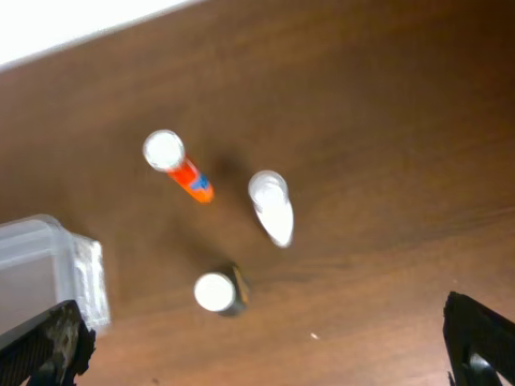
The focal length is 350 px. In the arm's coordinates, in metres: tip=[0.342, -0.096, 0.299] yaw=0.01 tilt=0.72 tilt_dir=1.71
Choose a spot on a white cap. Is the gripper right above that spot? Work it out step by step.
White cap: pixel (215, 288)
Going straight down, the gripper lands at: (280, 299)
Offset right in the image ≈ -0.051 m
Offset up in the image ≈ 0.010 m
Image right, in the arm's axes = (cos(yaw), sin(yaw)) = (cos(0.01), sin(0.01)) = (1.000, 0.010)
Image up, in the arm's axes = (-sin(yaw), cos(yaw)) = (-0.010, 1.000)
Move = offset right · image right + offset up · image up = -0.051 · (1.000, 0.010) + 0.010 · (-0.010, 1.000) = (-0.051, 0.009) m
New position = tip + move = (0.342, -0.096) + (-0.051, 0.009) = (0.291, -0.087) m
Length of the move = √((-0.051)² + 0.009²) = 0.052 m
Lined up (within 0.02 m)? 0.052 ≥ 0.02, so no
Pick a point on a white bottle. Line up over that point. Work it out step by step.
White bottle: pixel (267, 188)
Going straight down, the gripper lands at: (280, 299)
Offset right in the image ≈ -0.004 m
Offset up in the image ≈ 0.090 m
Image right, in the arm's axes = (cos(yaw), sin(yaw)) = (cos(0.01), sin(0.01)) = (1.000, 0.010)
Image up, in the arm's axes = (-sin(yaw), cos(yaw)) = (-0.010, 1.000)
Move = offset right · image right + offset up · image up = -0.004 · (1.000, 0.010) + 0.090 · (-0.010, 1.000) = (-0.005, 0.090) m
New position = tip + move = (0.342, -0.096) + (-0.005, 0.090) = (0.337, -0.006) m
Length of the move = √((-0.005)² + 0.090²) = 0.090 m
Lined up before moving (within 0.02 m)? 0.090 ≥ 0.02, so no
